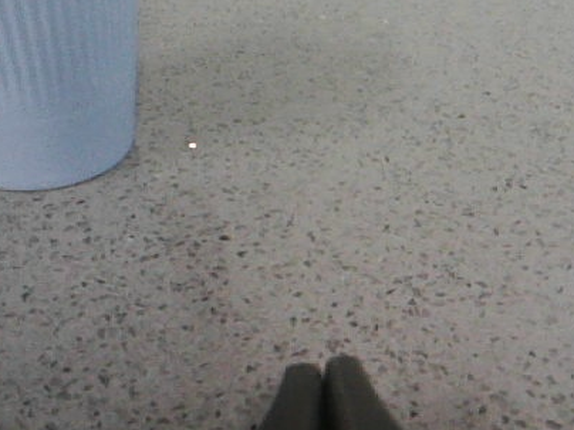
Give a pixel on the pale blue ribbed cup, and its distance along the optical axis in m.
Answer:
(16, 33), 0.181 m

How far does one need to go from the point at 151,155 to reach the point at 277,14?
5.42 inches

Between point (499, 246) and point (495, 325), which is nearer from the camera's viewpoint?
point (495, 325)

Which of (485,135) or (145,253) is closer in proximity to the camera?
(145,253)

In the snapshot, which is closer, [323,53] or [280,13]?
[323,53]

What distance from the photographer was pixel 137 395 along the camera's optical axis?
156 millimetres

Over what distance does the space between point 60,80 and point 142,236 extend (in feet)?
0.16

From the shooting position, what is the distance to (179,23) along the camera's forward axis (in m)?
0.33

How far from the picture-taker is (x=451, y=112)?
0.27 metres

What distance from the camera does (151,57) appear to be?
296mm

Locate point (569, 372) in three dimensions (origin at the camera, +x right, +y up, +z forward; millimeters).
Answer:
(67, -38, 162)

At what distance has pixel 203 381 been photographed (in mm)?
159

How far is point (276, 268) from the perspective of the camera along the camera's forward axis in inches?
7.49

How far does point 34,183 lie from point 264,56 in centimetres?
12.5

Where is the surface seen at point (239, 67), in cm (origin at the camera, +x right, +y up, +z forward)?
(-2.0, 6.2, 29.2)

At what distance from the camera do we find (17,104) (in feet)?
0.64

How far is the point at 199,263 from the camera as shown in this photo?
191 mm

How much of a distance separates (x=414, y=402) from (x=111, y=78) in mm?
126
